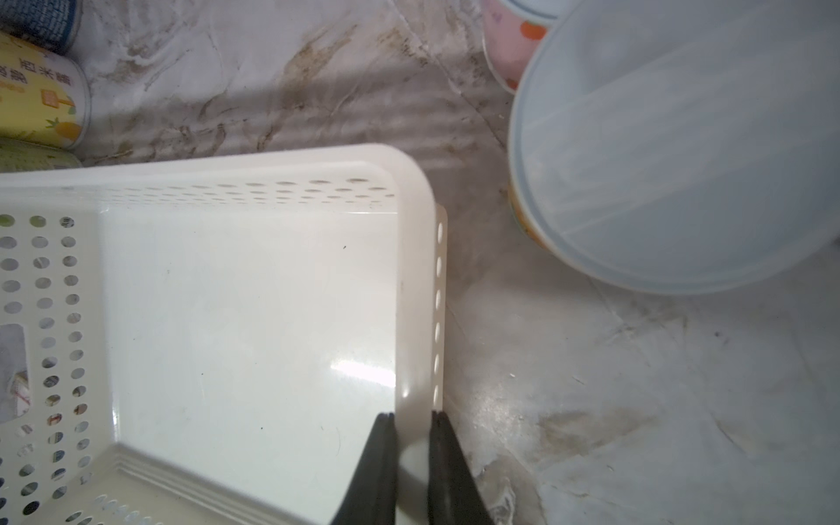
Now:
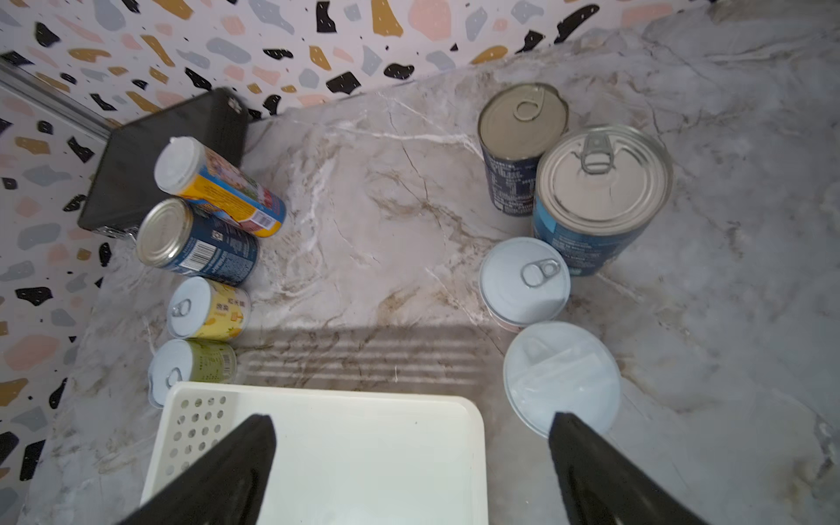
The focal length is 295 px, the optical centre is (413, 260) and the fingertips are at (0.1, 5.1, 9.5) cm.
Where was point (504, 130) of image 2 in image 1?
out of view
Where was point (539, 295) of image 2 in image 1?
out of view
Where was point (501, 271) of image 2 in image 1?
out of view
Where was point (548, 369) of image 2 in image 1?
[638, 91]
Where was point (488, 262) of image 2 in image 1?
out of view
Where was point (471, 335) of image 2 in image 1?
[449, 115]
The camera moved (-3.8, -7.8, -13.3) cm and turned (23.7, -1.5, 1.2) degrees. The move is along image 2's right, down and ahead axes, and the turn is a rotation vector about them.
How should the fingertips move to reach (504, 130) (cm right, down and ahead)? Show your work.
In image 1: out of view, so can't triangulate
Depth ≈ 25.6 cm
Right of the camera ≈ 7.8 cm
Down from the camera ≈ -10.6 cm
Offset = (right, down, depth) - fingertips = (7.8, -10.6, 25.6) - (0.1, 5.1, 9.5) = (7.7, -15.7, 16.1) cm
Between the fingers? no
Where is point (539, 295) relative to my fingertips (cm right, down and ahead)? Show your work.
In image 1: out of view, so can't triangulate
Depth ≈ 25.0 cm
Right of the camera ≈ 10.6 cm
Down from the camera ≈ 2.7 cm
Offset = (right, down, depth) - fingertips = (10.6, 2.7, 25.0) - (0.1, 5.1, 9.5) = (10.5, -2.4, 15.5) cm
Between the fingers? no
